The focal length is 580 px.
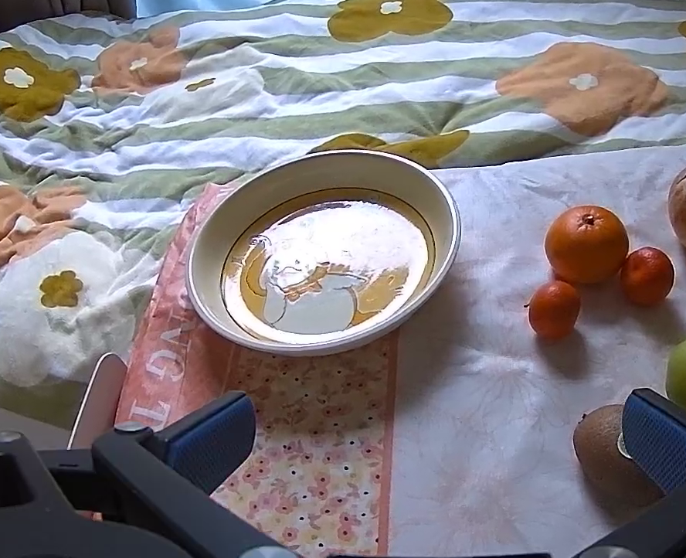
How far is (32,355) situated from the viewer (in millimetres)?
689

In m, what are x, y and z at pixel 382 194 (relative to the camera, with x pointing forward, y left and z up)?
(0.466, -0.032, 0.069)

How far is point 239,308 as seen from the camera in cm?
41.2

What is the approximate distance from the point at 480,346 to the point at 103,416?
0.833 feet

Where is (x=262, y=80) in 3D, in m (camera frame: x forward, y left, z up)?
(1.036, 0.160, 0.369)

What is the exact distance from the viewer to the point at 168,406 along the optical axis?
0.37 m

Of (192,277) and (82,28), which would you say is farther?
(82,28)

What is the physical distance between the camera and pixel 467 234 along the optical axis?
0.43m

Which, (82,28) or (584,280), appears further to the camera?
(82,28)

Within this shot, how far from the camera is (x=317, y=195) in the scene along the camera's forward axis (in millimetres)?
481

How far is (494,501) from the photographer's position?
0.29 metres

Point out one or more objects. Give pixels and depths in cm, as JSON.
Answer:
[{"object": "kiwi", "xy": [606, 449], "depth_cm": 26.5}, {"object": "flowered quilt", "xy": [294, 76], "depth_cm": 102.7}]

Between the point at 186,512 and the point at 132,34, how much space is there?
149.9cm

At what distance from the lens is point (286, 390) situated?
368mm

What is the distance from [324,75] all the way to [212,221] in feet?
2.16

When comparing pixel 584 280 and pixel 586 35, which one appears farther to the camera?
pixel 586 35

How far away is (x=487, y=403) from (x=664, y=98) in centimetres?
75.4

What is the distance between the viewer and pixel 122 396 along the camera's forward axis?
374mm
